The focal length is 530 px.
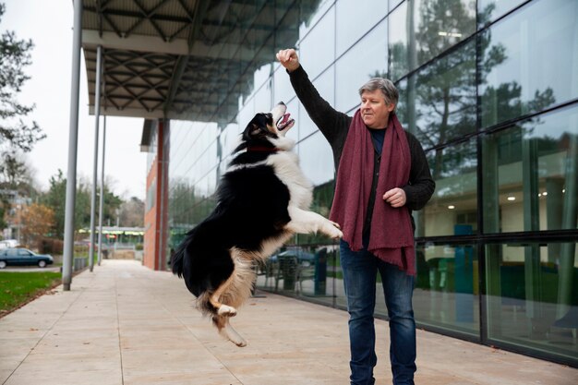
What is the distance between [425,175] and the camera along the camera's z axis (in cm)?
342

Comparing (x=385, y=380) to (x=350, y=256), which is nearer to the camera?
(x=350, y=256)

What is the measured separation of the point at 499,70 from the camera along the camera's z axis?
22.2 ft

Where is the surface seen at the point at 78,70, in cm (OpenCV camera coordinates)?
(-585, -338, 1470)

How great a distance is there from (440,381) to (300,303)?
790cm

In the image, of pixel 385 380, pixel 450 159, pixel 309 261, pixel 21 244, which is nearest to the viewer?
pixel 385 380

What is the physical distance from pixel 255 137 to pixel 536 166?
4.18 meters

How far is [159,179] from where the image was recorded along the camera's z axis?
1617 inches

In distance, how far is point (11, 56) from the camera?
934 inches

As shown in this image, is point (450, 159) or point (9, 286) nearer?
point (450, 159)

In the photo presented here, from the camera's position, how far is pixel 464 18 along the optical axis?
7.43 m

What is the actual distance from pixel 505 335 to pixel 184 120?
89.6 ft

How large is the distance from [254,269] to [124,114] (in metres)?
36.9

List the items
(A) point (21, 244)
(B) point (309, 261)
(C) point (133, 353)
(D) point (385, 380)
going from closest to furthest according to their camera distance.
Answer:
1. (D) point (385, 380)
2. (C) point (133, 353)
3. (B) point (309, 261)
4. (A) point (21, 244)

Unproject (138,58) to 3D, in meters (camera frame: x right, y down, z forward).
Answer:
(-8.19, -7.27, 28.77)

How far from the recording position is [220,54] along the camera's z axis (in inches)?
824

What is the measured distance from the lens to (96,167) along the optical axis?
26578 mm

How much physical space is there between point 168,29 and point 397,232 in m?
23.8

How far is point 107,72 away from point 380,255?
31162 millimetres

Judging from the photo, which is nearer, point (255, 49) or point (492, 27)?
point (492, 27)

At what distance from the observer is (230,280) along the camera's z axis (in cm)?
307

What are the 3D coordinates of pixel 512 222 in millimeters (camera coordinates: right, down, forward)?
(2700, 367, 6391)

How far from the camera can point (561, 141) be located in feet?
18.9
